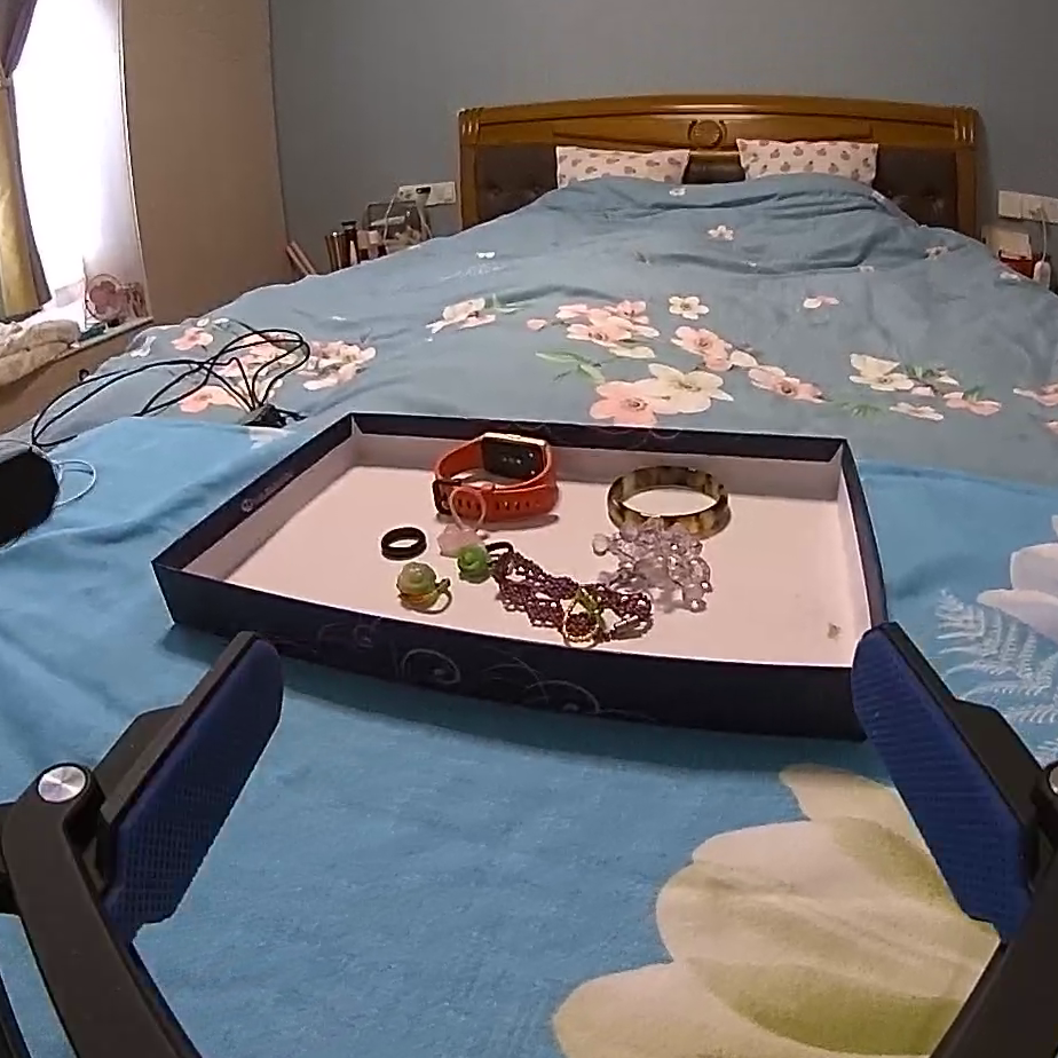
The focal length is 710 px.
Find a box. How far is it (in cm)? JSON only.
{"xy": [287, 561], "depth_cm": 33.0}
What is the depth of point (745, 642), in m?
0.26
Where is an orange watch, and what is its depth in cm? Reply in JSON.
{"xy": [479, 489], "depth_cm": 35.4}
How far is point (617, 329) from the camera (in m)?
0.84
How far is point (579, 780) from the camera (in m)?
0.20
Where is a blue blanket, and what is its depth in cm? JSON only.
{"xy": [454, 913], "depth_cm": 16.1}
